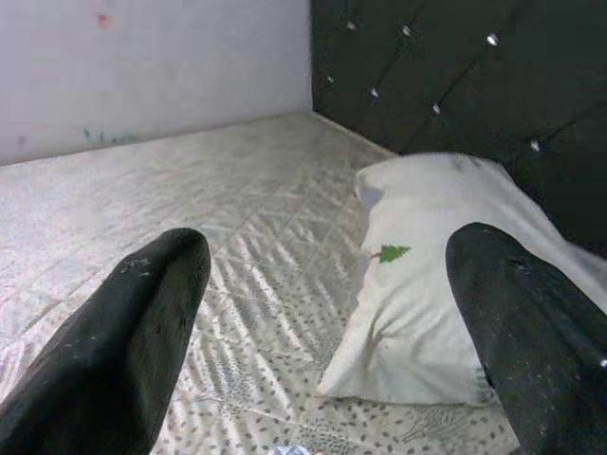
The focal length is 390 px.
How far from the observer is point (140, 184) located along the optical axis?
103.8cm

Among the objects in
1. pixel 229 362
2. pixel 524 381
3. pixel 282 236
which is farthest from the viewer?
pixel 282 236

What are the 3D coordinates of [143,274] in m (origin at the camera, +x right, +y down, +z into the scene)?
(-0.031, 0.009, 0.073)

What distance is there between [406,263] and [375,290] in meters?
0.060

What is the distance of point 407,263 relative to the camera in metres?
0.518

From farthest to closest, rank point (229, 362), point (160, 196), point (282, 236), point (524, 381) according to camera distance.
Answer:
point (160, 196) > point (282, 236) > point (229, 362) > point (524, 381)

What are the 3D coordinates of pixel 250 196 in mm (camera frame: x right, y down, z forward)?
(-136, -79, 961)

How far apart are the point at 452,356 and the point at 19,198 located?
3.557 feet

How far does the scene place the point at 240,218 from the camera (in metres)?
0.881

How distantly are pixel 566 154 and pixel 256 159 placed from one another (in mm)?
770

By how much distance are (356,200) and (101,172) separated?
2.413 ft

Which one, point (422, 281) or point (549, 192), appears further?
point (549, 192)

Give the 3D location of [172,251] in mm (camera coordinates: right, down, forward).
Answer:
(-29, 5, 84)

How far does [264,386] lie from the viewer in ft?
1.703

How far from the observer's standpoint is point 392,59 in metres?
1.060

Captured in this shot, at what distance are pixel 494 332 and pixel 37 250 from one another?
0.933m

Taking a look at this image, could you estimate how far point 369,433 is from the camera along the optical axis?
0.461 m

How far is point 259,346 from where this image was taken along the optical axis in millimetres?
575

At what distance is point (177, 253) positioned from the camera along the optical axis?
0.085 metres

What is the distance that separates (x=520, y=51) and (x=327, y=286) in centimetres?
59.2

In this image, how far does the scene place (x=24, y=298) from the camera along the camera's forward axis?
68.1cm

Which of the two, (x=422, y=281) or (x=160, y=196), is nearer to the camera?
(x=422, y=281)

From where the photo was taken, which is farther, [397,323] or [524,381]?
[397,323]
